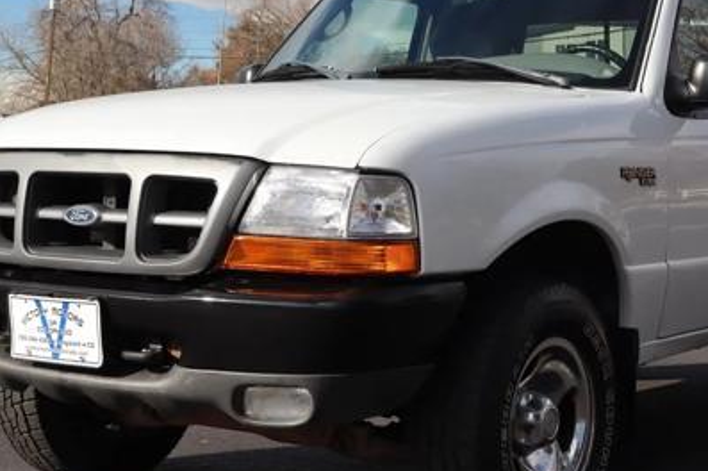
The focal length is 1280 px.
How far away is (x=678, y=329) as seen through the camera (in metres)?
4.54

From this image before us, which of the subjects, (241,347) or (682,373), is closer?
(241,347)

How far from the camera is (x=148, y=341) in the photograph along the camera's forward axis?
3.43 m

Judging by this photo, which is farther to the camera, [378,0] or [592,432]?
[378,0]

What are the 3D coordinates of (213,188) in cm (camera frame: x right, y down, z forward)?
(-37, -12, 338)

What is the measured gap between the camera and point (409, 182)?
3307 millimetres

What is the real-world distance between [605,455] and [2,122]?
2.17 m

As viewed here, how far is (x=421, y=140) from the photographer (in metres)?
3.37

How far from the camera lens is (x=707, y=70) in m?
4.31

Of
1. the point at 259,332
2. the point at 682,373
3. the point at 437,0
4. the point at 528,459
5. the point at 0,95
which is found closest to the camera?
the point at 259,332

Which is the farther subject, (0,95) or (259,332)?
(0,95)

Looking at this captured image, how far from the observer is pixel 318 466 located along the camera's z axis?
505 centimetres

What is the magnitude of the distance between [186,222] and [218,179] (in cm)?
14

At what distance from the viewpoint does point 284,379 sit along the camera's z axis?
3.27m

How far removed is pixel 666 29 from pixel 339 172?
5.93 feet

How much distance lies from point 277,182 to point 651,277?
1.55m

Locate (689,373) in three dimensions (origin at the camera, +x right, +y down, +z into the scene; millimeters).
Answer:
(1967, 811, 7416)

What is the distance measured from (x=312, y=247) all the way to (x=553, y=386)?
1092mm

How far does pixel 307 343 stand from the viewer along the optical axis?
3.21 meters

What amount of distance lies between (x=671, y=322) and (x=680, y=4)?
3.90 ft

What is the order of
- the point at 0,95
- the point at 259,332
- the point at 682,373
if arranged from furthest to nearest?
1. the point at 0,95
2. the point at 682,373
3. the point at 259,332

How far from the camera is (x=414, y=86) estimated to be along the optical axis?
4.14 metres

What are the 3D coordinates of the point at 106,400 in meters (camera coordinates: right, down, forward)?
(-0.68, 0.45, 3.56)
